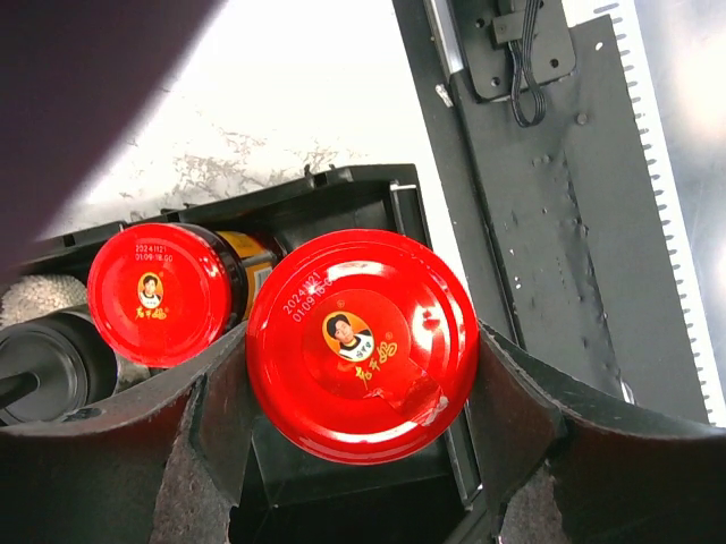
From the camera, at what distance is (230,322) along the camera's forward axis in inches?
8.11

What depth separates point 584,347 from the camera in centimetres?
32.3

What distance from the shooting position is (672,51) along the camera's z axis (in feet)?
0.978

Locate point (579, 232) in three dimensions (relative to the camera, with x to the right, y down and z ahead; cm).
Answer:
(14.9, -2.9, 31.4)

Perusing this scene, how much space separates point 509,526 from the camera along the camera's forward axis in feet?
0.313

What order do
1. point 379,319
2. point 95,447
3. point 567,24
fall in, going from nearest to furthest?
1. point 95,447
2. point 379,319
3. point 567,24

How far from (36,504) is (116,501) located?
0.013m

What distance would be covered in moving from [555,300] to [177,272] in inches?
9.99

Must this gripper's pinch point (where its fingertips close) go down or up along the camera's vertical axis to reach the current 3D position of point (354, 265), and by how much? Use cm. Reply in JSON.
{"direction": "up", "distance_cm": 2.1}

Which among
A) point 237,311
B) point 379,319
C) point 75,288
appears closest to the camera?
point 379,319

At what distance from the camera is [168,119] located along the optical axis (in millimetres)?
329

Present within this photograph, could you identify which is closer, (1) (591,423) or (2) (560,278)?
(1) (591,423)

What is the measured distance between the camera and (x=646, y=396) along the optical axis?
1.055 feet

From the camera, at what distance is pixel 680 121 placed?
0.991 feet

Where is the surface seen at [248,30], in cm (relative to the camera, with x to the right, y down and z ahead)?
(-8.7, -17.6, 31.9)

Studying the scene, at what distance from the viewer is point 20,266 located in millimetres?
274

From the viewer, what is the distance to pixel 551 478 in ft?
0.239

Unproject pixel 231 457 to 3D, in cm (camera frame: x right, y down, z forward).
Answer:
(-3.3, 4.4, 10.7)

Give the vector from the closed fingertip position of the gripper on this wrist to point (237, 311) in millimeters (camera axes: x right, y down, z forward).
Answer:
(-61, -1, 61)

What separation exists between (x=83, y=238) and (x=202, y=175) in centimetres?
10.2

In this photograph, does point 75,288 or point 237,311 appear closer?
point 237,311

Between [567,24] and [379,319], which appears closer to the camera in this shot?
[379,319]

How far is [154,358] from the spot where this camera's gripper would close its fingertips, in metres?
0.111

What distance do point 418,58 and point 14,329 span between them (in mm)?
303

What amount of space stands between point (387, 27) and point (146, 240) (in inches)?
8.93

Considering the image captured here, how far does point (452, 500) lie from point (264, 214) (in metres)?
0.233

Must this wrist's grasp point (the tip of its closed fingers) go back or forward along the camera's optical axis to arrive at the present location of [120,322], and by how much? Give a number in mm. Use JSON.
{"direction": "forward", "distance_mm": 51}
